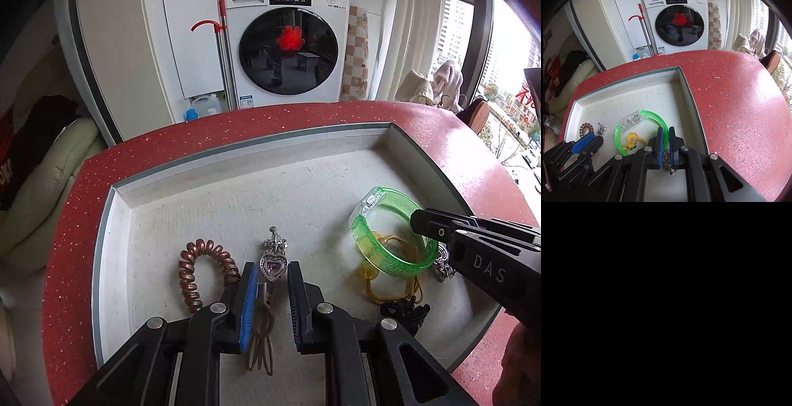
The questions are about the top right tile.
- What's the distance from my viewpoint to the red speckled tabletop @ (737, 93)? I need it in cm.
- 15.0 cm.
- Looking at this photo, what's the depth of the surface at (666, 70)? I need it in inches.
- 6.4 in.
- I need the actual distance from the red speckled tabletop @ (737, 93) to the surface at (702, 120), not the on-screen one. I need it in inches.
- 3.9 in.
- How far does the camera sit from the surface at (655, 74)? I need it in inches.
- 6.6 in.
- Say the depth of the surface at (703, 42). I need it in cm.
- 84.1 cm.
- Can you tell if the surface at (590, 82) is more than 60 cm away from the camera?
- No.
